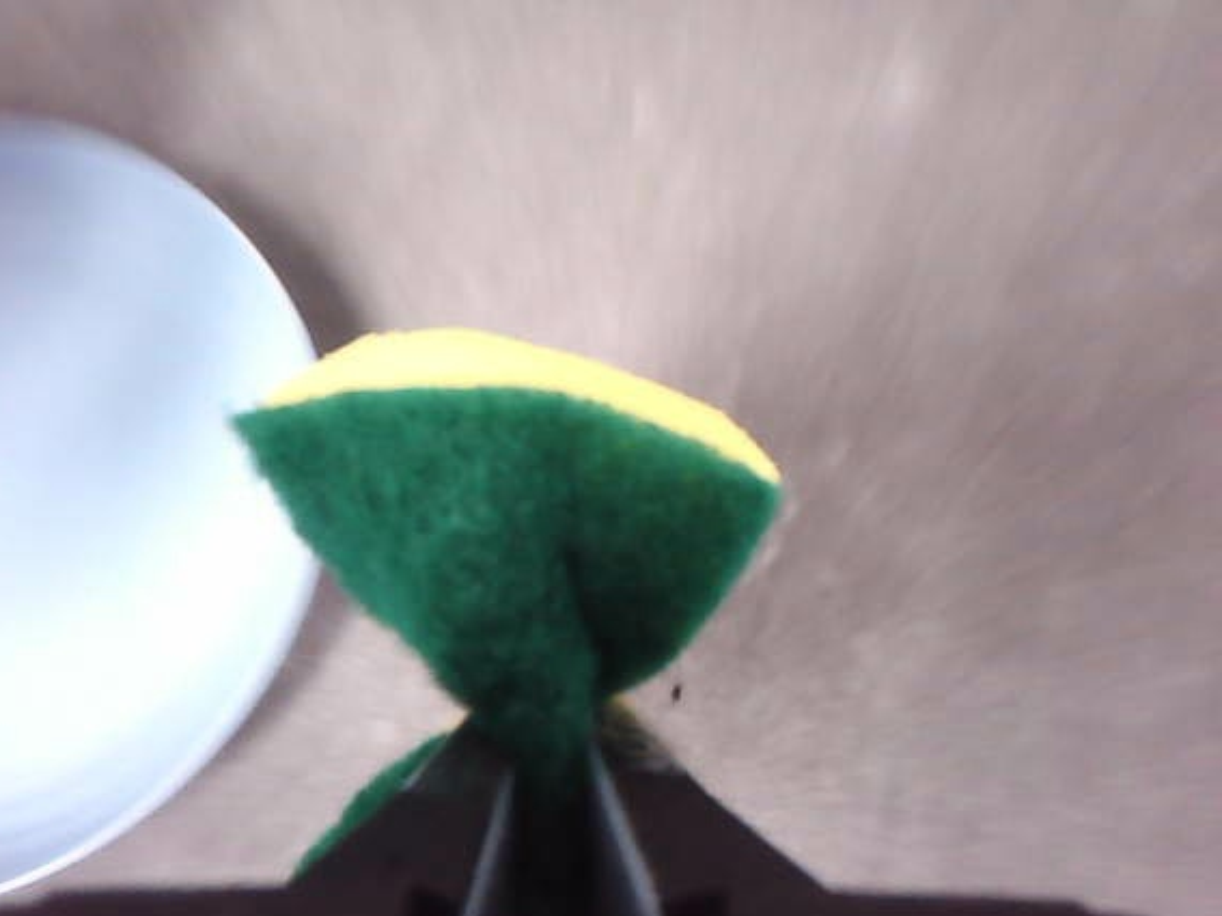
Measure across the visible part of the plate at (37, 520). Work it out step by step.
Real span ≈ 18.9 cm
Edges: (80, 130), (80, 858)
Span in pixels = 858 − 130 = 728 px
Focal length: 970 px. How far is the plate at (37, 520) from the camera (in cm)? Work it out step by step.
Depth = focal length × real span ÷ span in pixels = 970 × 18.9 ÷ 728 = 25.2 cm
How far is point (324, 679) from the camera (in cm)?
25.5
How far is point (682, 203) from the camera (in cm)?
27.9
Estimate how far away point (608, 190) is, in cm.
28.1
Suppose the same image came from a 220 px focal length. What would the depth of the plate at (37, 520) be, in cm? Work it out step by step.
Depth = focal length × real span ÷ span in pixels = 220 × 18.9 ÷ 728 = 5.7 cm
